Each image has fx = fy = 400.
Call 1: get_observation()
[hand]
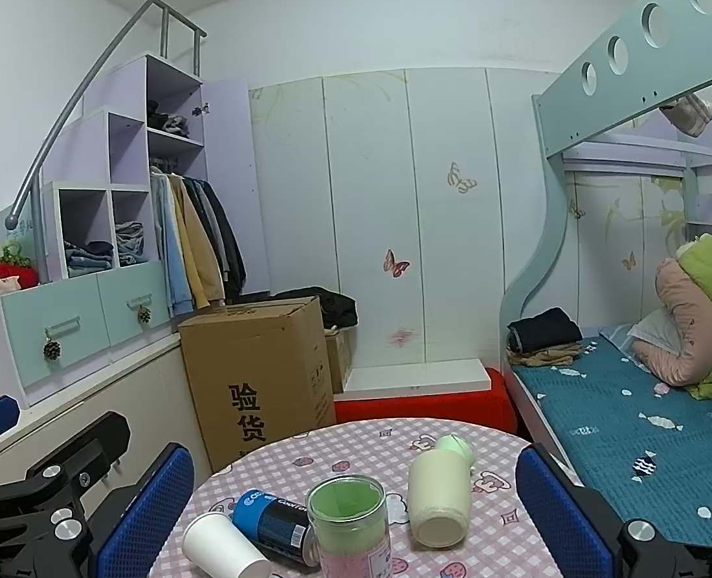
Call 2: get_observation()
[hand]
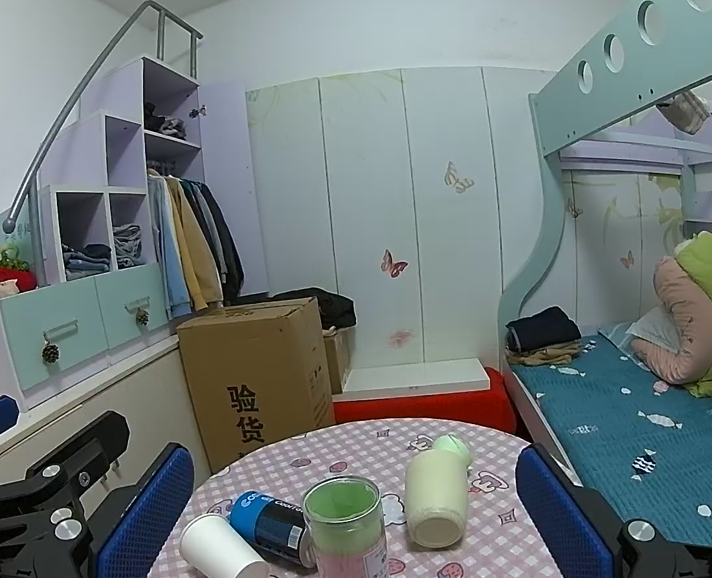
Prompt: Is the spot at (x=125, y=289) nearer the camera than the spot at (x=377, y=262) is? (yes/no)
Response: Yes.

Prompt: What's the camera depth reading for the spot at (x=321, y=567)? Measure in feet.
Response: 0.9 feet.

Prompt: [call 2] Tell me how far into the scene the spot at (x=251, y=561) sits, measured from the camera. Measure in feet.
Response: 1.0 feet.

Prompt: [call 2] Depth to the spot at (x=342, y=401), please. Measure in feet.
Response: 5.3 feet.

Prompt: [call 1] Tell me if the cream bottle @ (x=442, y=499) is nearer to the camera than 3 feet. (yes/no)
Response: Yes.

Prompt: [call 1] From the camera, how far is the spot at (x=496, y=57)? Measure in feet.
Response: 5.5 feet.

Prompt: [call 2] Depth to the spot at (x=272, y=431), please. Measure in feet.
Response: 4.2 feet.

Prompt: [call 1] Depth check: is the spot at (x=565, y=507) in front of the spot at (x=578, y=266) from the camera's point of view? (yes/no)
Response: Yes.

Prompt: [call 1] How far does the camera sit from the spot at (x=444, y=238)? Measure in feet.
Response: 6.1 feet.

